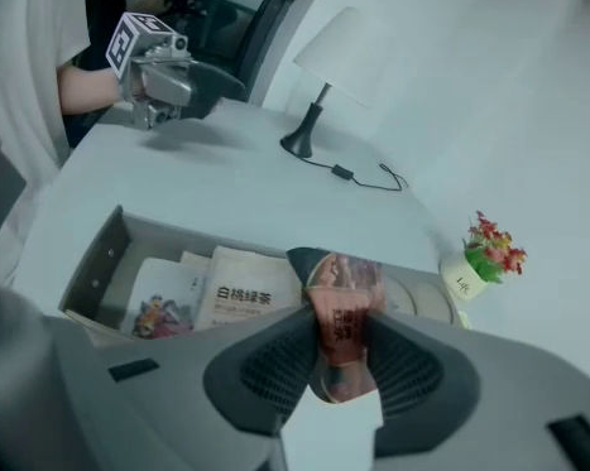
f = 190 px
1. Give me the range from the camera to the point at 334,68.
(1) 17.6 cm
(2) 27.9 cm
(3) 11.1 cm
(2)
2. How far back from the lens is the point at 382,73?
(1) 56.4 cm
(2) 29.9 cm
(2)
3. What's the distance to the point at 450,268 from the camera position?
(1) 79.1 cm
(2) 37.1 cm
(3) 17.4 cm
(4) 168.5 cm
(2)
